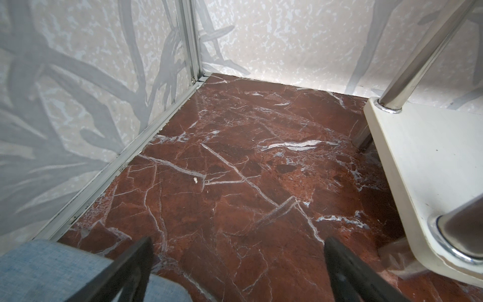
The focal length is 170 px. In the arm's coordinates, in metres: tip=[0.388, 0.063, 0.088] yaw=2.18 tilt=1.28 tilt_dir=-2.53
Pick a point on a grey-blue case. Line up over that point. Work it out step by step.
Grey-blue case: pixel (52, 269)
Going straight down, the gripper lands at: (238, 282)
Offset right in the image ≈ -0.134 m
Offset up in the image ≈ 0.001 m
Image right, in the arm's axes = (cos(yaw), sin(yaw)) = (cos(2.18), sin(2.18)) = (-0.572, 0.820)
Image up, in the arm's axes = (-sin(yaw), cos(yaw)) = (-0.820, -0.572)
Move = offset right × image right + offset up × image up = -0.134 × (-0.572, 0.820) + 0.001 × (-0.820, -0.572) = (0.076, -0.110) m
Goal = tip + move = (0.388, 0.063) + (0.076, -0.110) = (0.464, -0.047) m
Distance to move = √(0.076² + (-0.110)²) = 0.134 m
Lined up to begin with (within 0.02 m)? 0.134 ≥ 0.02, so no
